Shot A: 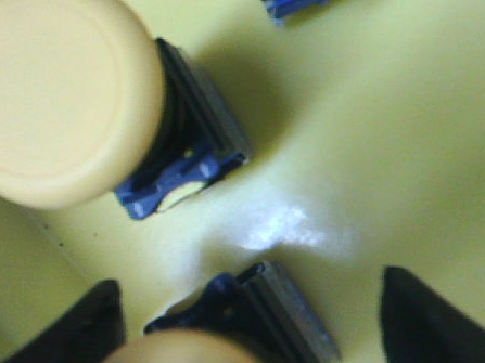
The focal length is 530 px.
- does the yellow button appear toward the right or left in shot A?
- left
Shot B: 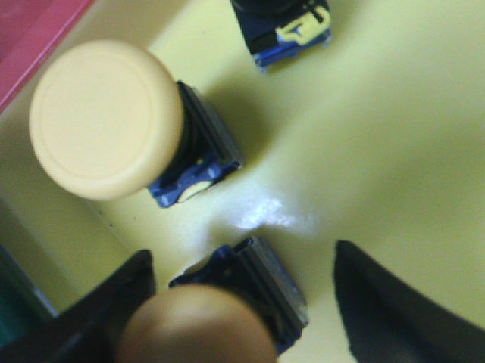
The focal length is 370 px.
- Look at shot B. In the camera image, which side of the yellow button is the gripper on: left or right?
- right
